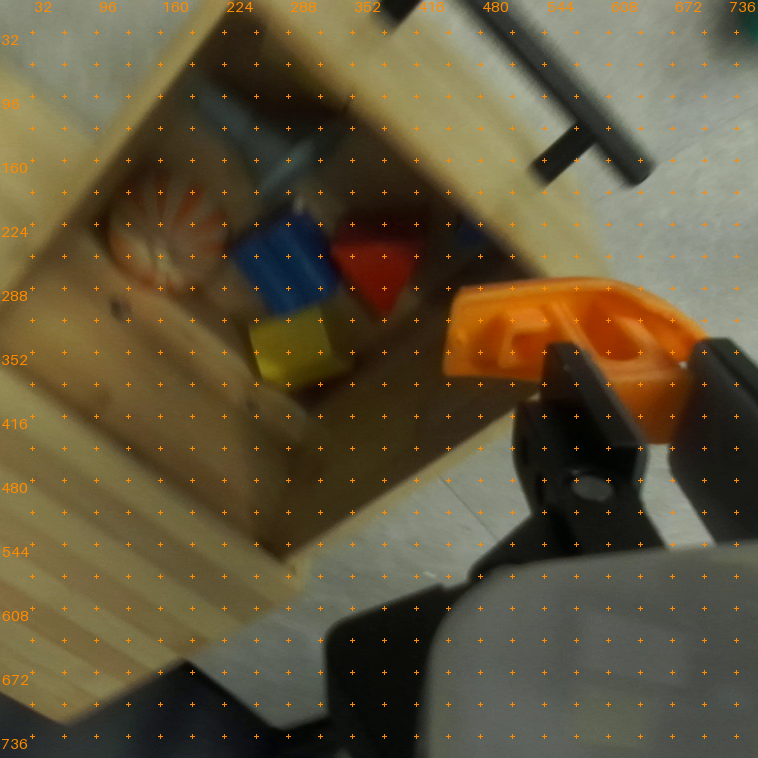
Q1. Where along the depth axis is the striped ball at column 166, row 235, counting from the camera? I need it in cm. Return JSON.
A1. {"estimate_cm": 34.4}

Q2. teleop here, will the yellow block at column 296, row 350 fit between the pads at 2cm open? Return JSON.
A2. {"estimate": false}

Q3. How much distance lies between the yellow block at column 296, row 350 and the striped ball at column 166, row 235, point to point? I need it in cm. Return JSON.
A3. {"estimate_cm": 8.1}

